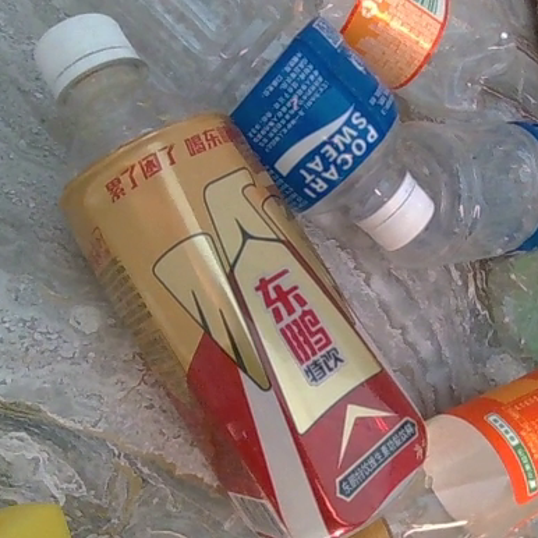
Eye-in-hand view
- If only the gripper can be moved, which way, left or right, should it go in the camera image to line up with the orange-label bottle at (530, 441)? Format: JSON
- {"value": "right"}
- With y pointing up, when moving the mouse from the blue-label bottle at (321, 113) to the red-and-gold bottle at (251, 343), is the vertical offset negative or positive? Format: JSON
- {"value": "negative"}
- Suppose you tipped the photo onto its side so its top edge faced right. Which of the blue-label bottle at (321, 113) or the orange-label bottle at (530, 441) would sit nearer the left edge? Format: JSON
- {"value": "the orange-label bottle"}
- If someone pokes the right side of the orange-label bottle at (530, 441) from the camera's perspective, does it slide closer or farther with respect to the blue-label bottle at (321, 113)? Format: JSON
- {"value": "closer"}
